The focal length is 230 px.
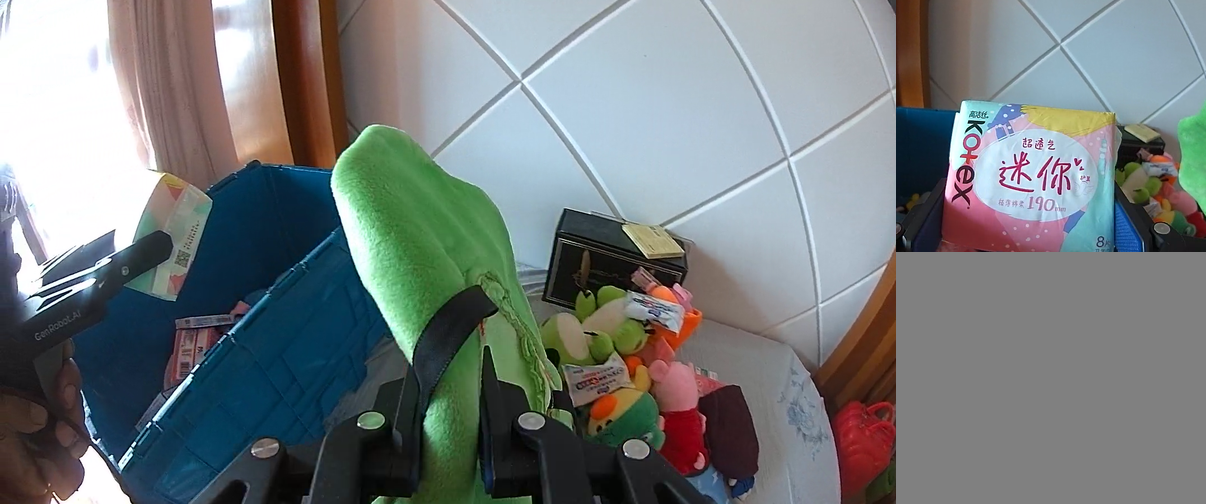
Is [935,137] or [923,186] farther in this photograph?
[923,186]

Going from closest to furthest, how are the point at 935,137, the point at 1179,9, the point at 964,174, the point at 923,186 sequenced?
the point at 964,174, the point at 935,137, the point at 923,186, the point at 1179,9

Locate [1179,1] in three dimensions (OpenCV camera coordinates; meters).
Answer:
(0.479, -0.439, 0.660)

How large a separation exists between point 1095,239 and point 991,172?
0.181ft

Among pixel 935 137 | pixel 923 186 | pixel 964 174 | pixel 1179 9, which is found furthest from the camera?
pixel 1179 9

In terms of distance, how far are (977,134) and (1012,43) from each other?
679mm

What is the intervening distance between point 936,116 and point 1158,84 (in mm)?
756

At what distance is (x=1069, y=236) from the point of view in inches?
3.65

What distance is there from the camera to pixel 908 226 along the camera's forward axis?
0.230 feet

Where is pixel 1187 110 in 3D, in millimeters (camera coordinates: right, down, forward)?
(580, -59, 855)

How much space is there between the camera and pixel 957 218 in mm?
91

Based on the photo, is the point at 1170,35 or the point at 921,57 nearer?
the point at 921,57

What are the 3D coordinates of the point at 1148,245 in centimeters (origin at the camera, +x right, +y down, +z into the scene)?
(3.6, 4.3, 7.0)

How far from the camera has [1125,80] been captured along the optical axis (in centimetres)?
79.2

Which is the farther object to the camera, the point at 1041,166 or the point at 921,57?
the point at 921,57

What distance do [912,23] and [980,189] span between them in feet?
2.256

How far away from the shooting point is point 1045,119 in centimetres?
11.0

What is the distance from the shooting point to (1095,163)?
0.104 metres

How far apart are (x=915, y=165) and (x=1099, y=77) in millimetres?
648

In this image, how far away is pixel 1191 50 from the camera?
742 millimetres

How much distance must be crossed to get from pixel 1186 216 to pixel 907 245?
2.369 ft

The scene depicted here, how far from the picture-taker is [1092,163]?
0.104m

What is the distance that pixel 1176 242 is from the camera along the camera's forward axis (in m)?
0.068
